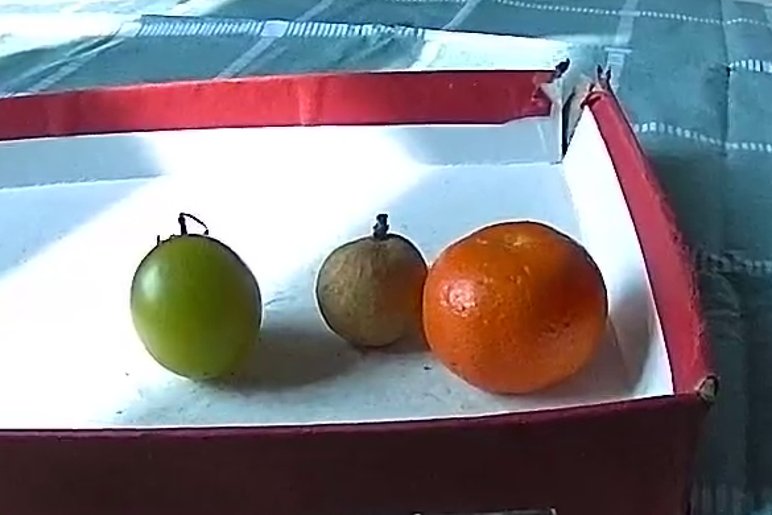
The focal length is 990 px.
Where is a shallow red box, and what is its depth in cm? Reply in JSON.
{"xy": [190, 478], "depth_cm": 17.9}
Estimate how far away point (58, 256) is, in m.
0.30
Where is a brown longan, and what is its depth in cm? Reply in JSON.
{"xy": [371, 289], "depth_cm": 24.5}
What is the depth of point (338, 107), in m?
0.34
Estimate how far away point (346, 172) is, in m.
0.34
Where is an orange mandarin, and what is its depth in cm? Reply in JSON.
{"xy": [516, 307], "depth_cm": 22.1}
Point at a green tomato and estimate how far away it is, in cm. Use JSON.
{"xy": [197, 307], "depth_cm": 23.1}
